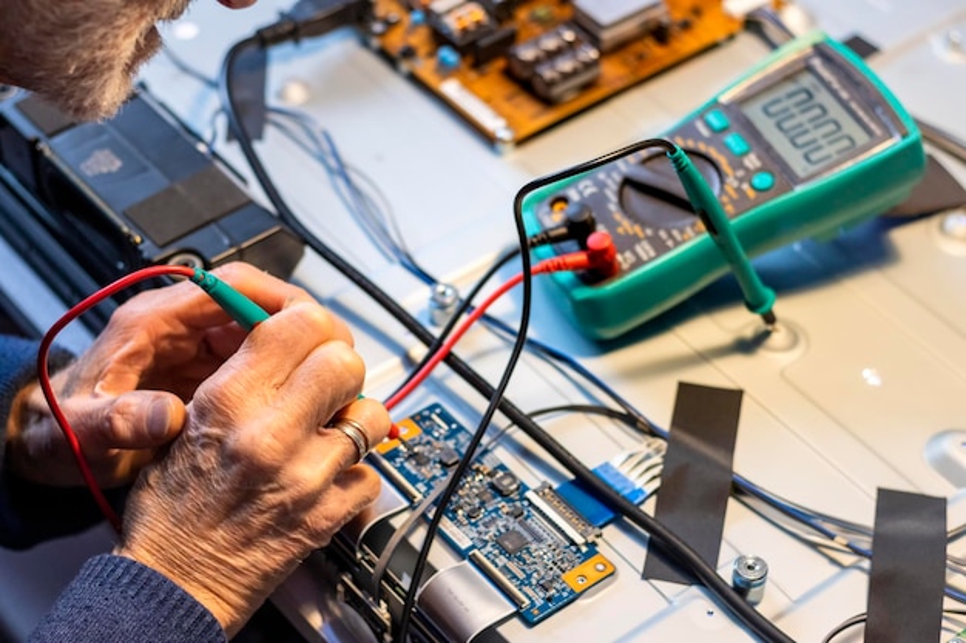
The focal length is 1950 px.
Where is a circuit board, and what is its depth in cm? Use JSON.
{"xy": [497, 518], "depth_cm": 77.1}
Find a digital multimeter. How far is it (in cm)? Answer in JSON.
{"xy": [755, 173], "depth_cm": 84.1}
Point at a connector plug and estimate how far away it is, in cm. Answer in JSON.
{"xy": [587, 258], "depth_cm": 81.8}
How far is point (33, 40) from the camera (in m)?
0.723
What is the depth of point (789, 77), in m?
0.866
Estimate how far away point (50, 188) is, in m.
0.891
